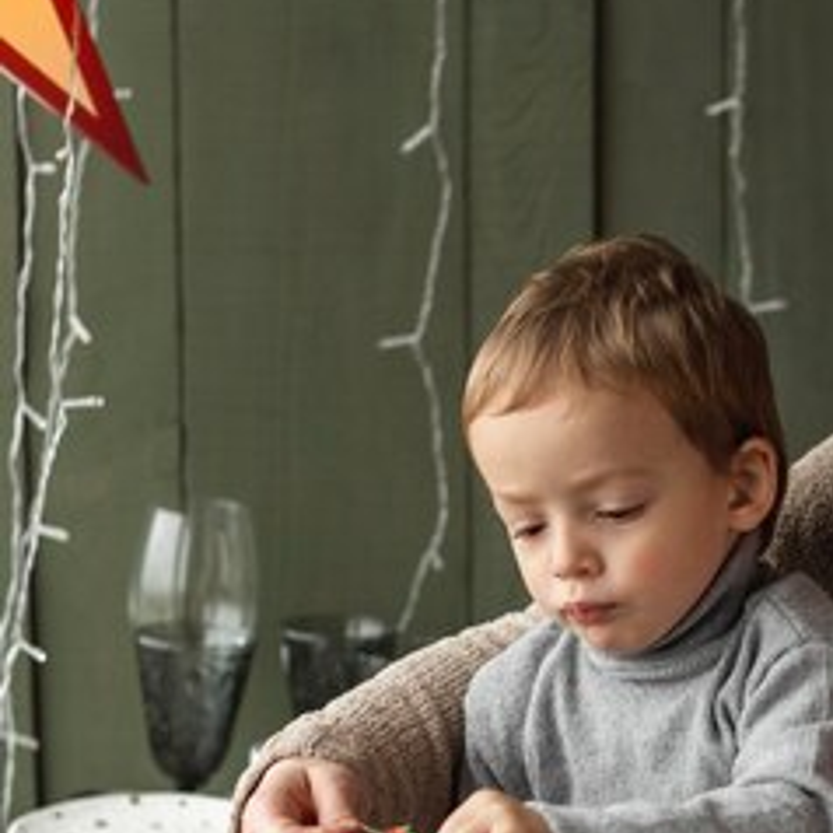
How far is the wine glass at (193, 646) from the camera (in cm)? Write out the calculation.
Opposite edges: (191, 503), (191, 792)
Real size: about 24.8 cm
Apparent size = 792 - 503 = 289 px
Focal length: about 2810 px
Depth = focal length * real size / apparent size = 2810 * 24.8 / 289 = 241.1 cm
